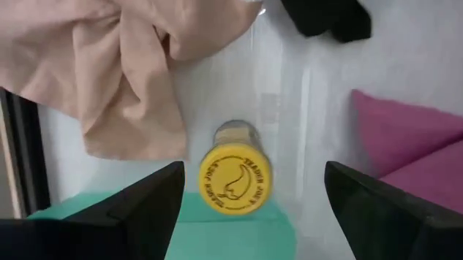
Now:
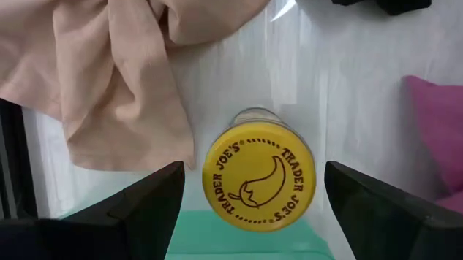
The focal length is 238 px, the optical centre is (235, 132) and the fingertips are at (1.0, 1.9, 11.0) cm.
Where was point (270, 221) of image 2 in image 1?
[247, 206]
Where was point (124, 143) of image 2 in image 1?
[129, 137]
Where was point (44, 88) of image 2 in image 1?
[58, 90]
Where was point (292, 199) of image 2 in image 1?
[258, 188]
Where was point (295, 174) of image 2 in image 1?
[256, 173]
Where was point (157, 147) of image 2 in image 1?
[157, 141]
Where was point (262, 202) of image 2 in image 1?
[240, 195]
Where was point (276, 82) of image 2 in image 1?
[255, 96]
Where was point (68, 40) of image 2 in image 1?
[86, 52]
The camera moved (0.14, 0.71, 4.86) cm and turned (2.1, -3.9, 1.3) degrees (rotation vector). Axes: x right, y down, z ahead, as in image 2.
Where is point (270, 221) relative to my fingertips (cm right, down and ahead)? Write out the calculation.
In image 1: (247, 206)
Lens distortion: small
With the camera's turn undone = (247, 206) rotated by (-2.1, 3.9, -1.3) degrees = (265, 216)
Disparity in x = 265 - 270 = -5 px, too small to triangulate
Depth: about 9.9 cm
Right of the camera = (x - centre x) * depth / focal length = (270 - 235) * 9.9 / 238 = 1.5 cm
Down from the camera = (y - centre y) * depth / focal length = (221 - 132) * 9.9 / 238 = 3.7 cm
Offset = (right, down, depth) - fingertips = (1.5, 3.7, 9.9) - (1.0, 1.9, 11.0) = (0.5, 1.8, -1.1) cm
Between the fingers? maybe
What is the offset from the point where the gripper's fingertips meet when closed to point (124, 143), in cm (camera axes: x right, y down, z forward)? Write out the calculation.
In image 1: (129, 137)
Lens distortion: small
With the camera's turn undone = (129, 137) rotated by (-2.1, 3.9, -1.3) degrees = (148, 148)
Disparity in x = 148 - 124 = 24 px
Pixels from centre = 148 - 235 = -87 px
Depth = (focal length * move right - pixels from centre * move ahead) / disparity = (238 * 0.14 - (-87) * 4.86) / 24 = (33.32 - (-422.82)) / 24 = 456.14 / 24 = 19.0 cm
Right of the camera = (x - centre x) * depth / focal length = (124 - 235) * 19.0 / 238 = -8.9 cm
Down from the camera = (y - centre y) * depth / focal length = (143 - 132) * 19.0 / 238 = 0.9 cm
Offset = (right, down, depth) - fingertips = (-8.9, 0.9, 19.0) - (1.0, 1.9, 11.0) = (-9.9, -1.0, 8.0) cm
Between the fingers? no
